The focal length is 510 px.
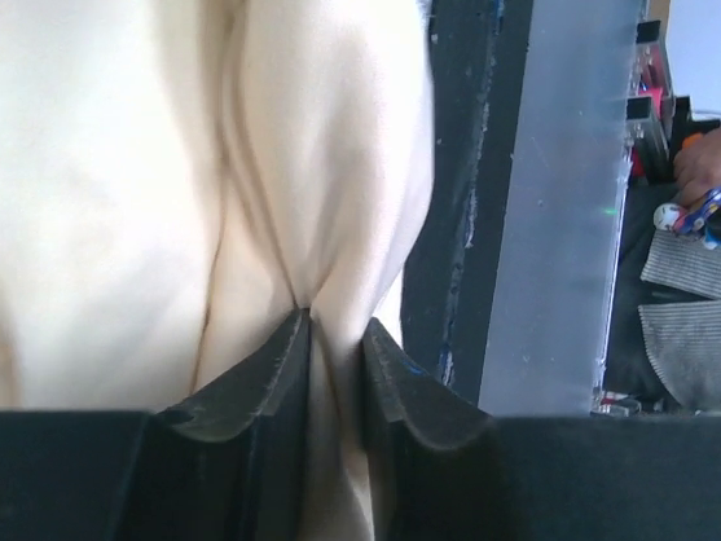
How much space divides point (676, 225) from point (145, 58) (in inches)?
33.63

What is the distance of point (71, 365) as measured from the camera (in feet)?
0.377

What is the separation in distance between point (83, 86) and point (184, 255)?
4.7cm

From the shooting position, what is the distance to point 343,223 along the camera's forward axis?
130mm

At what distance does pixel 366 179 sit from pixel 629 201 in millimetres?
827

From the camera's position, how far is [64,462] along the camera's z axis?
31mm

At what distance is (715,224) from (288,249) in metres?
0.813

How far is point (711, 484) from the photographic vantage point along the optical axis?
3.2 centimetres

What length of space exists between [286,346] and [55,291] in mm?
54

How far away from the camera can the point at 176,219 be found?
134mm

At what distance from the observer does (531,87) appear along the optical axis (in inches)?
14.53

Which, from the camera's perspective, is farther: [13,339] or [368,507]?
[368,507]

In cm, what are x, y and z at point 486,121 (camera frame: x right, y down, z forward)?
(7.5, -8.9, 30.4)

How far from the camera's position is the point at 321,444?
126mm

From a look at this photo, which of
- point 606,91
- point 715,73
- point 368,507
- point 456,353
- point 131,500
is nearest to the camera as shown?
point 131,500

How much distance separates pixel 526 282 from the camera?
1.311 ft

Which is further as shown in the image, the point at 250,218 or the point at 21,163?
the point at 250,218

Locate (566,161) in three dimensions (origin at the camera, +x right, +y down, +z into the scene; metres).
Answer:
(0.184, -0.098, 0.460)

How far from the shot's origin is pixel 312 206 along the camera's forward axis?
0.431ft

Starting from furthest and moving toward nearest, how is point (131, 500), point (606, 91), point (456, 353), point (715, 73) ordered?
point (715, 73)
point (606, 91)
point (456, 353)
point (131, 500)

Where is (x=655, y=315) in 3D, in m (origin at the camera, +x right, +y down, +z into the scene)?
(0.481, 0.073, 0.845)

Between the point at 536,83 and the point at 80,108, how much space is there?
13.58 inches

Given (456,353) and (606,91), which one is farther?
(606,91)
